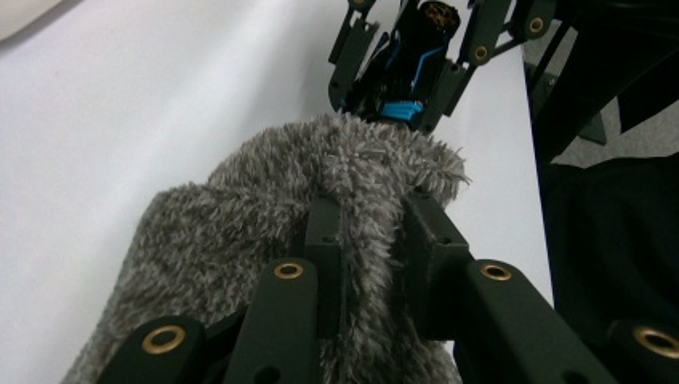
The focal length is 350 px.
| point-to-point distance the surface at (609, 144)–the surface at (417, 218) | 153.0 centimetres |
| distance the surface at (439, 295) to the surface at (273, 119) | 15.3 centimetres |
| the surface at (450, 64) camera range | 14.7 centimetres |
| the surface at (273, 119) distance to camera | 20.2 centimetres |
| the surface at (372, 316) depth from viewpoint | 8.3 centimetres |
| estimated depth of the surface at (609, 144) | 126.0 centimetres |
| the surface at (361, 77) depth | 15.9 centimetres |
